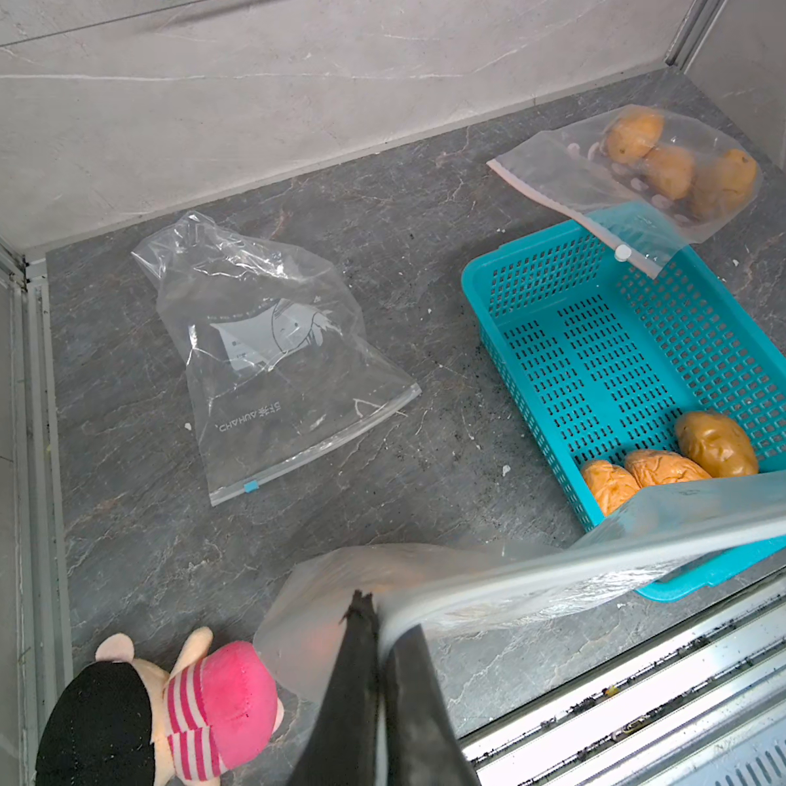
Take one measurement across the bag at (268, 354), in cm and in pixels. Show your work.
Physical size ≈ 32.2 cm
Edges: (196, 212), (320, 455)
Size in the image = √((320 − 196)² + (455 − 212)²) = 273 px
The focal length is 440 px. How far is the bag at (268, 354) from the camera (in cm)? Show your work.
Depth = focal length × physical size ÷ size in the image = 440 × 32.2 ÷ 273 = 51.9 cm
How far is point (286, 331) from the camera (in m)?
0.570
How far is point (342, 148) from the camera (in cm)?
72.4
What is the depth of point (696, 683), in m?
0.421
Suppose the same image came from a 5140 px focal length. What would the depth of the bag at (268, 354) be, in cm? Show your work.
Depth = focal length × physical size ÷ size in the image = 5140 × 32.2 ÷ 273 = 606.3 cm
